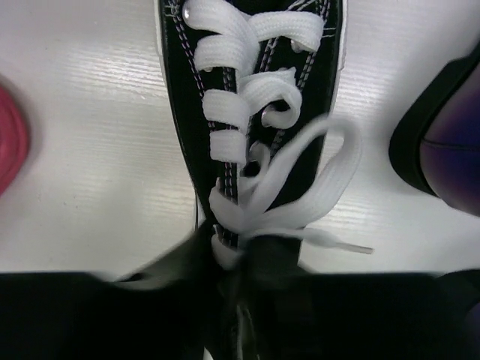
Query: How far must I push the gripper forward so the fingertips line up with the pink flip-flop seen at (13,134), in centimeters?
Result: Roughly 8.0 centimeters.
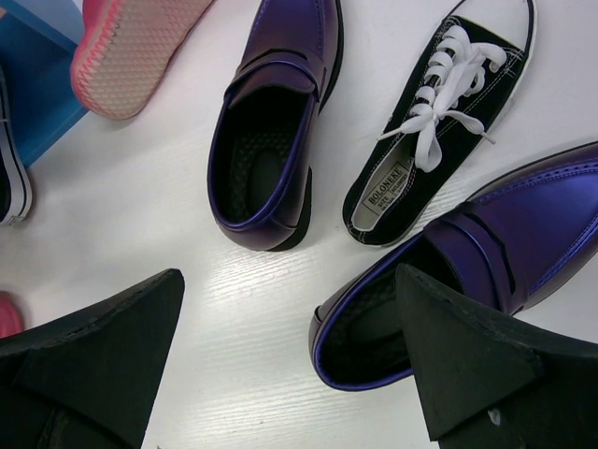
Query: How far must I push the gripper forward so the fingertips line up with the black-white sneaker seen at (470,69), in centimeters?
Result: Roughly 17.9 centimeters.
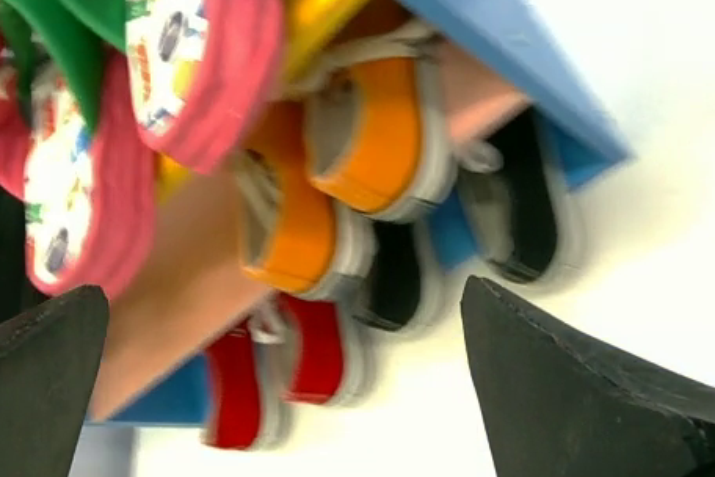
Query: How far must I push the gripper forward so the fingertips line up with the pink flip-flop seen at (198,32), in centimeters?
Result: Roughly 13.0 centimeters.
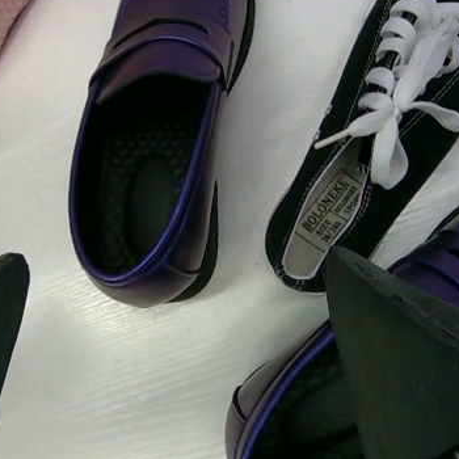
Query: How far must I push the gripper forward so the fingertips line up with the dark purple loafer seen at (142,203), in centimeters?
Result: Roughly 12.9 centimeters.
